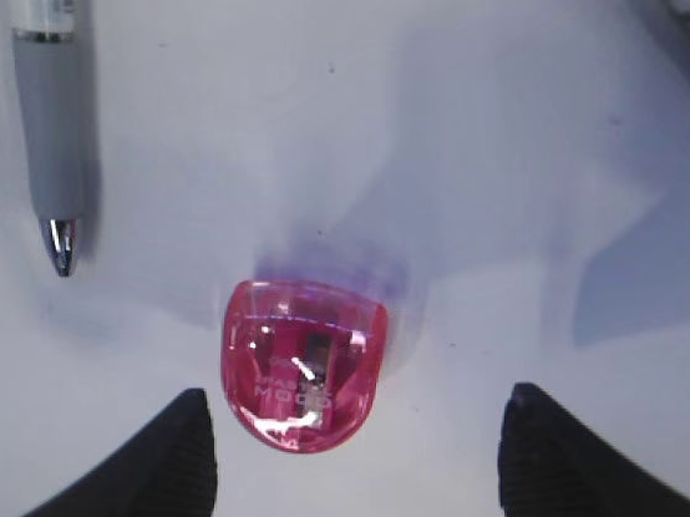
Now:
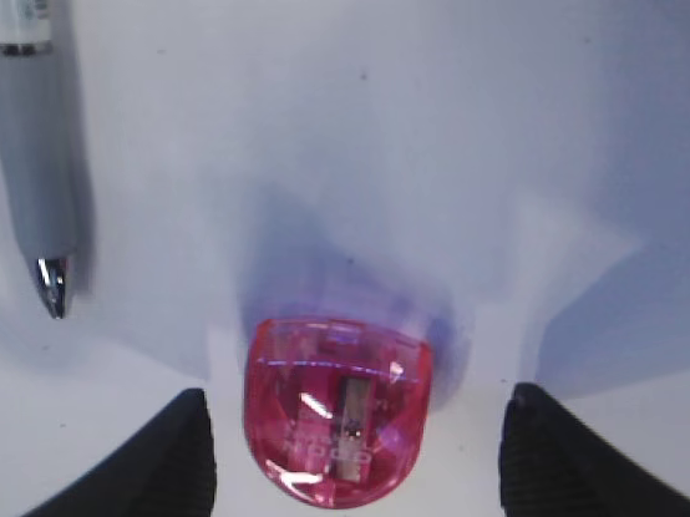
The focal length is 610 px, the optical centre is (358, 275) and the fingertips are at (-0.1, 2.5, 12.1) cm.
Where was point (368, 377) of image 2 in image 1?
[331, 332]
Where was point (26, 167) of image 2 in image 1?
[45, 139]
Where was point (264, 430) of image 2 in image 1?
[238, 377]
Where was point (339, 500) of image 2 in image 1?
[303, 444]
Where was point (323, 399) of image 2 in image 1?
[291, 350]
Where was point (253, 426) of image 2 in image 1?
[229, 374]
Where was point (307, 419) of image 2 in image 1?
[275, 365]
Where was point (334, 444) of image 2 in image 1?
[299, 389]
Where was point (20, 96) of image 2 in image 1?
[45, 77]
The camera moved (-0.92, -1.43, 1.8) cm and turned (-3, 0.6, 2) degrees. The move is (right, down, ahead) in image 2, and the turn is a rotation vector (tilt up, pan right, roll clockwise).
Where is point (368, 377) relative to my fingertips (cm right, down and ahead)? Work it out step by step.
Same point in image 1: (331, 332)
Lens distortion: small
With the camera's turn undone = (331, 332) rotated by (3, -0.6, -2) degrees = (326, 301)
Parallax in y = 301 − 377 = -76 px
Pixels from centre = 301 − 275 = 26 px
Depth = (focal length × move down − pixels from centre × move ahead) ÷ parallax = (610 × (-1.43) − 26 × 1.8) ÷ (-76) = (-872.3 − 46.8) ÷ (-76) = -919.1 ÷ (-76) = 12.1 cm
Right of the camera = (x − centre x) × depth ÷ focal length = (368 − 358) × 12.1 ÷ 610 = 0.2 cm
Down from the camera = (y − centre y) × depth ÷ focal length = (377 − 275) × 12.1 ÷ 610 = 2.0 cm
Offset = (right, down, depth) − fingertips = (0.2, 2.0, 12.1) − (-0.1, 2.5, 12.1) = (0.3, -0.5, 0.0) cm
Between the fingers? yes
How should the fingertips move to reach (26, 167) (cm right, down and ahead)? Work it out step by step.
Same point in image 1: (45, 139)
Lens distortion: small
With the camera's turn undone = (45, 139) rotated by (3, -0.6, -2) degrees = (28, 116)
Parallax in y = 116 − 167 = -51 px
Pixels from centre = 116 − 275 = -159 px
Depth = (focal length × move down − pixels from centre × move ahead) ÷ parallax = (610 × (-1.43) − (-159) × 1.8) ÷ (-51) = (-872.3 − (-286.2)) ÷ (-51) = -586.1 ÷ (-51) = 11.5 cm
Right of the camera = (x − centre x) × depth ÷ focal length = (26 − 358) × 11.5 ÷ 610 = -6.3 cm
Down from the camera = (y − centre y) × depth ÷ focal length = (167 − 275) × 11.5 ÷ 610 = -2.0 cm
Offset = (right, down, depth) − fingertips = (-6.3, -2.0, 11.5) − (-0.1, 2.5, 12.1) = (-6.2, -4.5, -0.6) cm
Between the fingers? no
